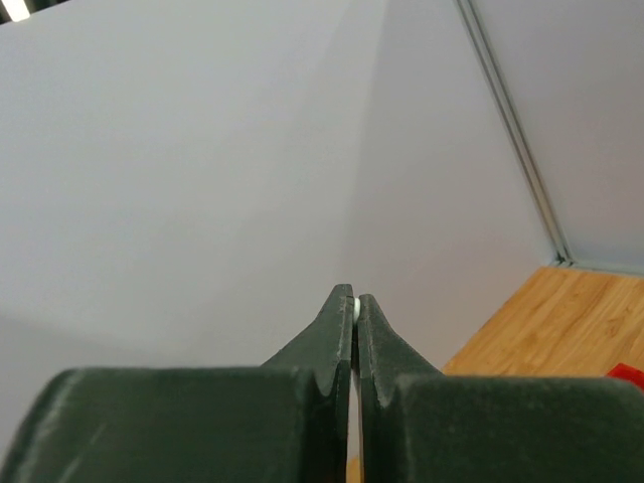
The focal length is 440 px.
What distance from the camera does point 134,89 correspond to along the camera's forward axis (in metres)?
0.69

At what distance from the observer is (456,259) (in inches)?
38.37

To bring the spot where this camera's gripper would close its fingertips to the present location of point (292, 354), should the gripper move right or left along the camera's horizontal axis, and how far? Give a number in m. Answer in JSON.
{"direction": "left", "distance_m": 0.018}

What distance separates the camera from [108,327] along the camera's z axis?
2.280 feet

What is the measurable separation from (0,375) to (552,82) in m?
1.10

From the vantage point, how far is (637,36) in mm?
705

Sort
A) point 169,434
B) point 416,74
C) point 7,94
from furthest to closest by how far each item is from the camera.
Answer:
point 416,74 → point 7,94 → point 169,434

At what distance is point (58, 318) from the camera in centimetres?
66.8

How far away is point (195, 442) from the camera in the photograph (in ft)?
0.10

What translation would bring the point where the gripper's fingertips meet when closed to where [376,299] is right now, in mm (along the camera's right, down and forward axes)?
(103, 100, 745)

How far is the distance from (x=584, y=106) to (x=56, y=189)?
3.164 ft

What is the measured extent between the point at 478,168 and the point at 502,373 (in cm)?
46.0

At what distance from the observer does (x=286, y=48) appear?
2.582 feet

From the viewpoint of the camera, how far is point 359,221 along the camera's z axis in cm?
86.8

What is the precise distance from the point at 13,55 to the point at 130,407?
77.1 cm

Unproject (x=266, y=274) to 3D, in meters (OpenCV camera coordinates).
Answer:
(-0.098, 0.059, 0.794)

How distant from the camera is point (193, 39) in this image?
0.72 meters

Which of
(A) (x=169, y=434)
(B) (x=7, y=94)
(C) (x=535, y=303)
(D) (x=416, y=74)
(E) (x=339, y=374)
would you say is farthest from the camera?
(C) (x=535, y=303)

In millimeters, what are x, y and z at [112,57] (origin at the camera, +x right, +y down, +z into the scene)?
(-313, -276, 678)

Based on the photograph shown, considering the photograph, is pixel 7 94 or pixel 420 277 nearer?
pixel 7 94

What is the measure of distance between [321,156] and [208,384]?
809 mm

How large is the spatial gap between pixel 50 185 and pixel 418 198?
65.4 centimetres

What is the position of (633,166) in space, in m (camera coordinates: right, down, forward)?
(0.638, -0.154, 0.834)

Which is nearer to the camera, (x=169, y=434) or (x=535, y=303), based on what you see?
(x=169, y=434)

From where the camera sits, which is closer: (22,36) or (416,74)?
(22,36)

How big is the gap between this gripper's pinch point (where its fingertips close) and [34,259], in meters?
0.66

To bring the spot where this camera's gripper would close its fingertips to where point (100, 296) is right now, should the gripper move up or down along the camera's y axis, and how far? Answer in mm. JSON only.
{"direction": "down", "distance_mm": 64}
